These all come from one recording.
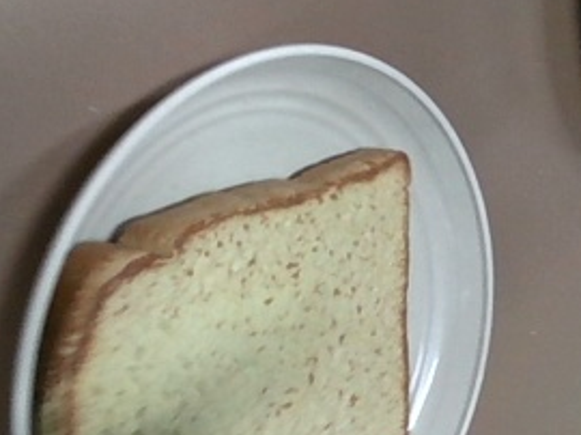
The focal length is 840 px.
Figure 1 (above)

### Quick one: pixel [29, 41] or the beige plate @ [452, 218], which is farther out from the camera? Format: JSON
{"answer": "beige plate @ [452, 218]"}

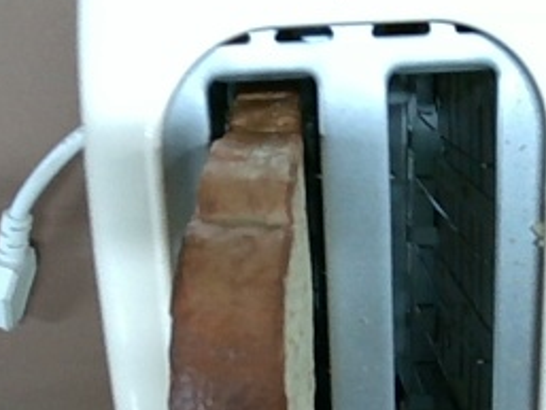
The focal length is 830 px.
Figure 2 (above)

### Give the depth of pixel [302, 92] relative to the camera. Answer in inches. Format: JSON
{"answer_in": 7.8}

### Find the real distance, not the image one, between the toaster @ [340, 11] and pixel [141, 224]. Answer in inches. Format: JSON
{"answer_in": 2.6}

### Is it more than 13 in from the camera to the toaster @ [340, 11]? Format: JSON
{"answer": false}

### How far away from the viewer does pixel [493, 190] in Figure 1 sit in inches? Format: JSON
{"answer_in": 14.8}

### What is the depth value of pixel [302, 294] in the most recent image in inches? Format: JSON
{"answer_in": 6.4}

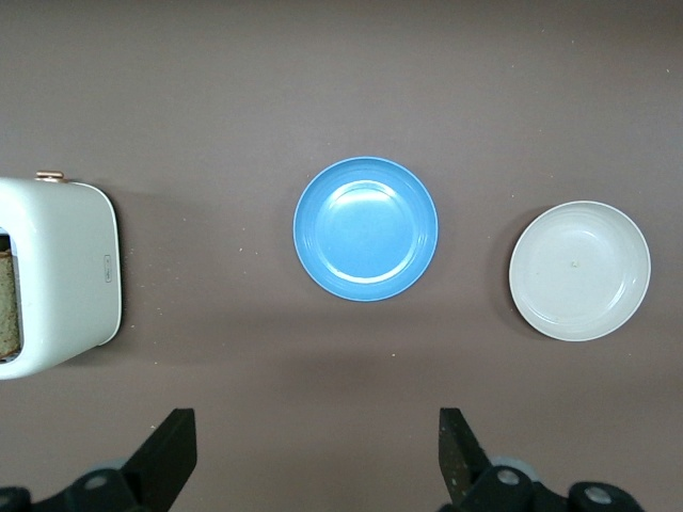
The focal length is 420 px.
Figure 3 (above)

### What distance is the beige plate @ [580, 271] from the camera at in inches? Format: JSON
{"answer_in": 23.3}

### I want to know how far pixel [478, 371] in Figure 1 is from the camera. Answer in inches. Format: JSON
{"answer_in": 13.5}

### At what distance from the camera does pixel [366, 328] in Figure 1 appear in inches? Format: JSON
{"answer_in": 11.5}

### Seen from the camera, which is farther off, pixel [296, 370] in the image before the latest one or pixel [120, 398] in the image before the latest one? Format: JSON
{"answer": "pixel [120, 398] in the image before the latest one"}

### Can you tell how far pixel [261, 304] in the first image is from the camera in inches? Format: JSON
{"answer_in": 10.0}

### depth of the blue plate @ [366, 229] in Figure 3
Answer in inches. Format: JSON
{"answer_in": 23.1}

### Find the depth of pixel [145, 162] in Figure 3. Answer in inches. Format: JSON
{"answer_in": 23.0}

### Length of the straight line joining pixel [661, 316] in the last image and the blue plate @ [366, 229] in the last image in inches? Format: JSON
{"answer_in": 17.8}

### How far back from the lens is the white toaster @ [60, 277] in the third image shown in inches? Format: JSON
{"answer_in": 18.3}

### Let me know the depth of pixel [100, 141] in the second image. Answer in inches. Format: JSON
{"answer_in": 7.6}

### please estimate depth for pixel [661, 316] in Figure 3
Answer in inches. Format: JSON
{"answer_in": 23.8}

